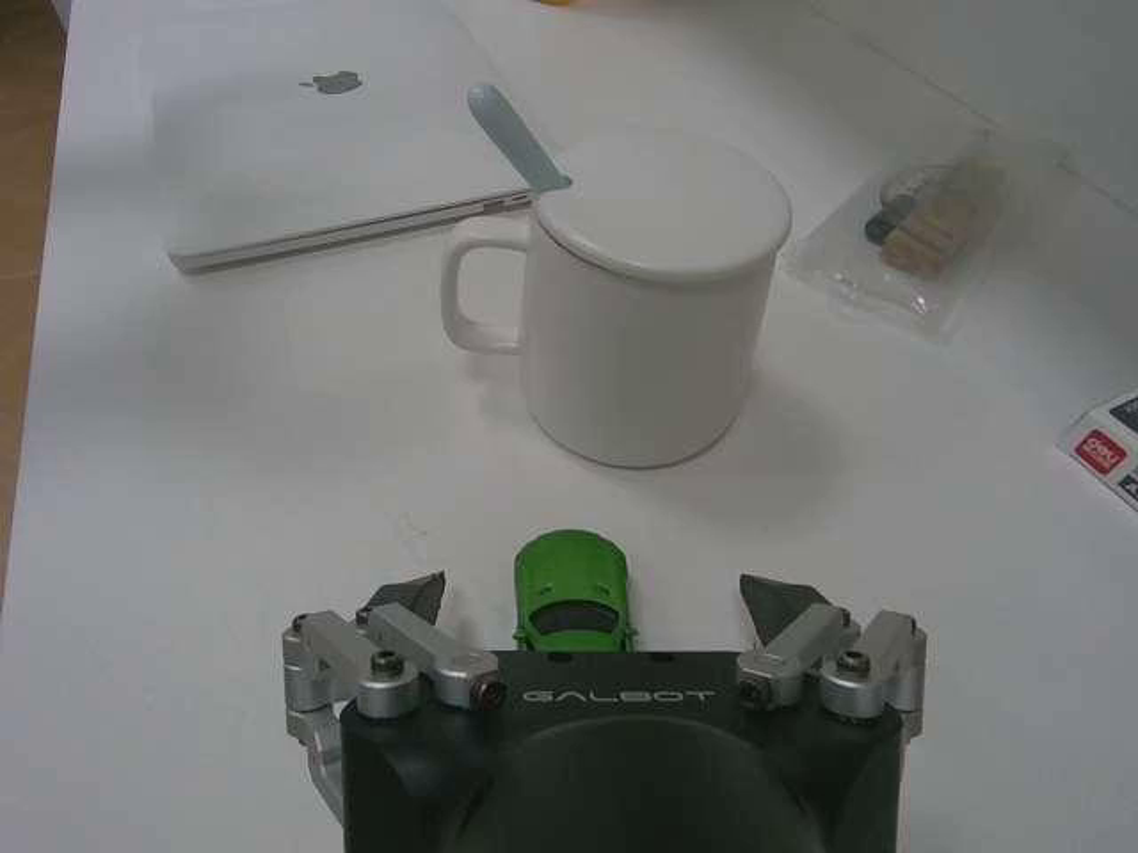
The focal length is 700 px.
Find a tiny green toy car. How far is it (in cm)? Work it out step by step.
Location: (569, 596)
Edges: (516, 591), (628, 591)
Span in pixels = 628 - 516 = 112 px
Real span ~ 3.5 cm
Distance from the camera = focal length * real span / span in pixels = 700 * 3.5 / 112 = 21.9 cm
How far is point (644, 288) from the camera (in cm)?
20.8
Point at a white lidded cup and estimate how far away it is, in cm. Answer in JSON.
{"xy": [649, 320], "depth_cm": 21.7}
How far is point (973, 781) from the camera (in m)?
0.204
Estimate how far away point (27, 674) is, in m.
0.213
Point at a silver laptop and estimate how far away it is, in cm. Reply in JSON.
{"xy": [340, 134], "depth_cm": 40.5}
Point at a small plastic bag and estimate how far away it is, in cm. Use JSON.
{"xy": [916, 221], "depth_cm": 36.3}
